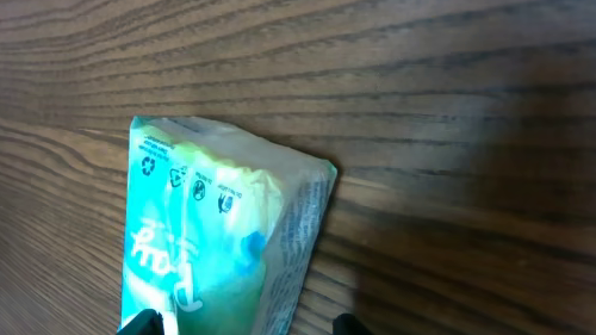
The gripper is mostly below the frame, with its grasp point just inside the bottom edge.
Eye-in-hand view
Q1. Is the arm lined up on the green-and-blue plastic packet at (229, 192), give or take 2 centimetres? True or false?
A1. false

